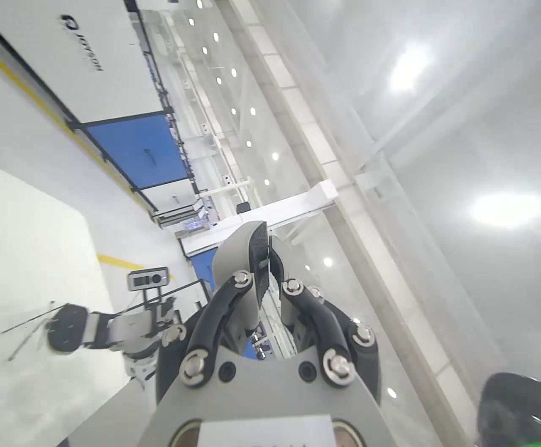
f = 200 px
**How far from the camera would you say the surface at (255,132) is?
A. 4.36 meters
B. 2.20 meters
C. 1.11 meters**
A

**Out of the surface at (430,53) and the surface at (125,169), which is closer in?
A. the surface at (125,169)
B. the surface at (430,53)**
B

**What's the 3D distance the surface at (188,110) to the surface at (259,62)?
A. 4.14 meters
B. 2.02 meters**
B

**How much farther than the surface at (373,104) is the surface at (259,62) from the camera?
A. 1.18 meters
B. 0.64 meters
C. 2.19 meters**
A

